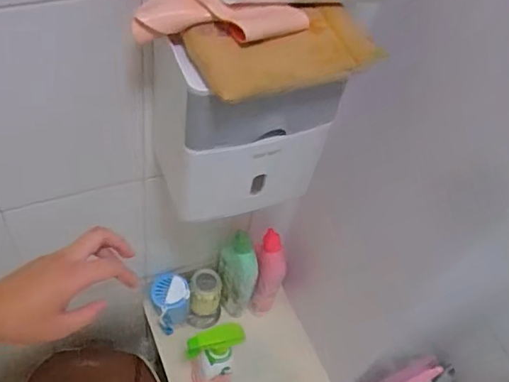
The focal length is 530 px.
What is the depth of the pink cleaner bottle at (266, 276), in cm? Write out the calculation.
Endpoints: (271, 228), (261, 314)
Physical span ≈ 16.6 cm
Span in pixels = √((271 - 261)² + (314 - 228)²) = 87 px
Distance from the camera = focal length × physical span / span in pixels = 530 × 16.6 / 87 = 101.1 cm
